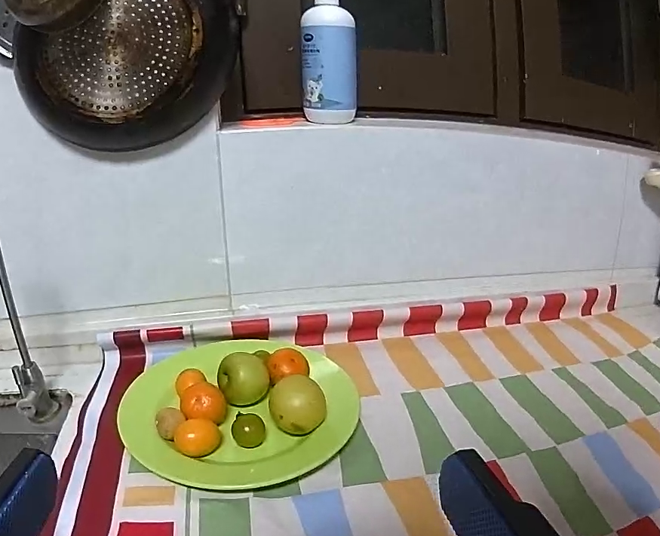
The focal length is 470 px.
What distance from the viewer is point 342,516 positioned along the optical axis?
0.300 meters

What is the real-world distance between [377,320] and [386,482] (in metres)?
0.234

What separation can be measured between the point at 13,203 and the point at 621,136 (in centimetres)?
89.4

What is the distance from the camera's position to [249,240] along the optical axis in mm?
505

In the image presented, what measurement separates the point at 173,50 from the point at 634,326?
0.684 m

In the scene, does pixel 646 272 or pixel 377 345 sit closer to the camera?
pixel 377 345

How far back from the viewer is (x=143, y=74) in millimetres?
378

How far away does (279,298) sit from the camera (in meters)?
0.535

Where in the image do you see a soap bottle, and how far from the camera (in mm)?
(327,50), 460 mm

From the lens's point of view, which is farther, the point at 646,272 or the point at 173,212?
the point at 646,272

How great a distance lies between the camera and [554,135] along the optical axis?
23.32 inches

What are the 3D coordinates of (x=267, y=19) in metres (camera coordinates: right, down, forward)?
(-0.061, -0.295, 0.489)

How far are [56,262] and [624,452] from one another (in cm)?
63.1

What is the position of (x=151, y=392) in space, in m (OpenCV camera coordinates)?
(-0.172, 0.120, 0.414)

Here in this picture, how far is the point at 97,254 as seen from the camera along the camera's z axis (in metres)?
0.467

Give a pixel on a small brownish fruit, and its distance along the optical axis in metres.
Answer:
(169, 421), 0.355 metres

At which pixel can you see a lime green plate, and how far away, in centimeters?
[330,439], 36.3 centimeters

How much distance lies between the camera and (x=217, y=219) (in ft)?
1.603

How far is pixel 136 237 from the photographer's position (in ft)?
1.550

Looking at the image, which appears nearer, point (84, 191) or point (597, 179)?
point (84, 191)
